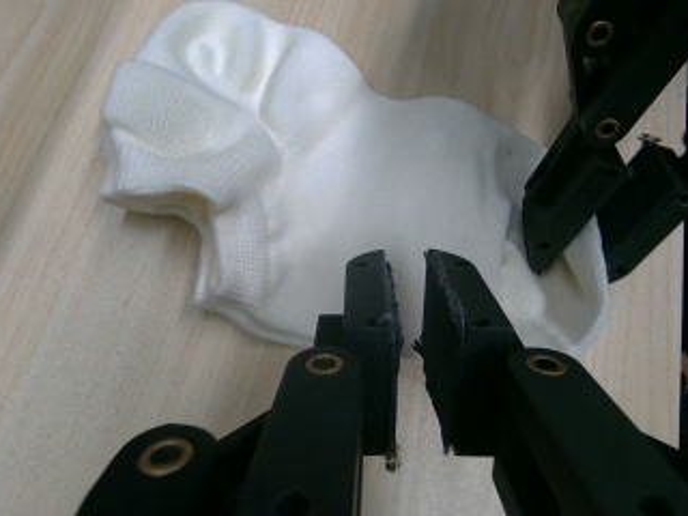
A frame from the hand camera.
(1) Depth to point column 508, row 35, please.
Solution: Point column 508, row 35 sits about 175 millimeters away.
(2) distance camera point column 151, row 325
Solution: I'd estimate 131 millimeters.
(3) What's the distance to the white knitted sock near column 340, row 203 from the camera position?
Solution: Looks like 123 millimeters.
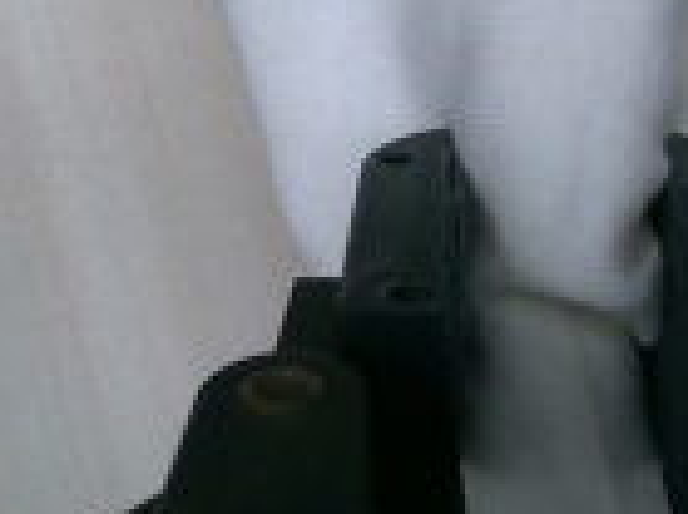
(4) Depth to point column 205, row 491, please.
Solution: Point column 205, row 491 sits about 61 millimeters away.
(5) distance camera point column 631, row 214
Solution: I'd estimate 91 millimeters.
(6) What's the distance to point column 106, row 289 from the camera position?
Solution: Looks like 244 millimeters.
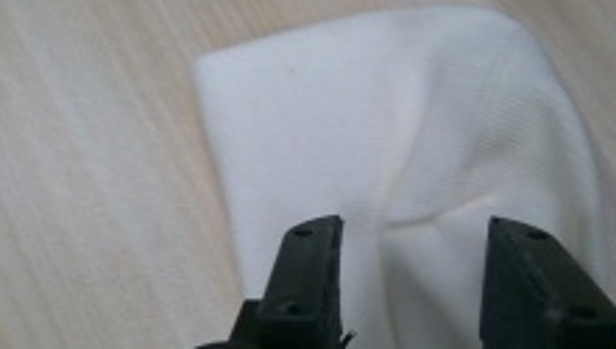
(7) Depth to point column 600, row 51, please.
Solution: Point column 600, row 51 sits about 136 millimeters away.
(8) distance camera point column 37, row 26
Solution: I'd estimate 155 millimeters.
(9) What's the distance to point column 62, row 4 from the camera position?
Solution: Looks like 156 millimeters.
